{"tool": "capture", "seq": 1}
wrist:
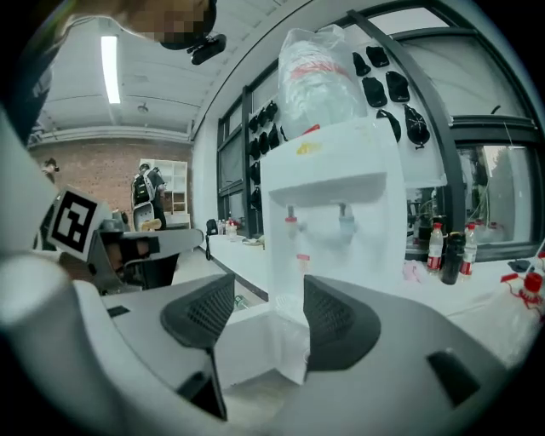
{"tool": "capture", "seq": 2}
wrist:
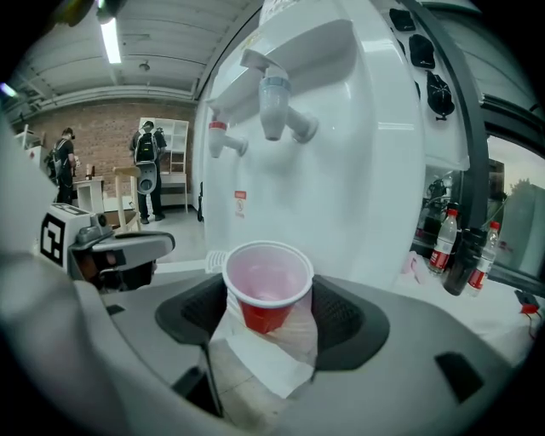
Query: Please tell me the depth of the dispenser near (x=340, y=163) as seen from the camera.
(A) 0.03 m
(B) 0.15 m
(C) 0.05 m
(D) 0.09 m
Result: (D) 0.09 m
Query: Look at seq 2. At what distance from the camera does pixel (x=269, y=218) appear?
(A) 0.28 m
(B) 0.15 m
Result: (B) 0.15 m
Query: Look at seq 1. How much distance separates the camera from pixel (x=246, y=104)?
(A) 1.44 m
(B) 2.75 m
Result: (A) 1.44 m
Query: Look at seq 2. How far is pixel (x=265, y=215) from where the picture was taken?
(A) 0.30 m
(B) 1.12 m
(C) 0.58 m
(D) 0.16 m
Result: (D) 0.16 m
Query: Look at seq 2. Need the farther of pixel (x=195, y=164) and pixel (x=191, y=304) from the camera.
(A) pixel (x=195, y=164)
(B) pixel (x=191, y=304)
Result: (A) pixel (x=195, y=164)
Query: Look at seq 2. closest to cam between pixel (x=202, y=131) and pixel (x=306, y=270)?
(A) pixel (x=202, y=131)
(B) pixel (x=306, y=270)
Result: (B) pixel (x=306, y=270)
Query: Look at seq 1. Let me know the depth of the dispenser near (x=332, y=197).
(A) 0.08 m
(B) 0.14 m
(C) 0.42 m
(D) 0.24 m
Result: (D) 0.24 m
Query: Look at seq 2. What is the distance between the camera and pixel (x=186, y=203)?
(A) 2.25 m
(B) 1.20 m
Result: (A) 2.25 m
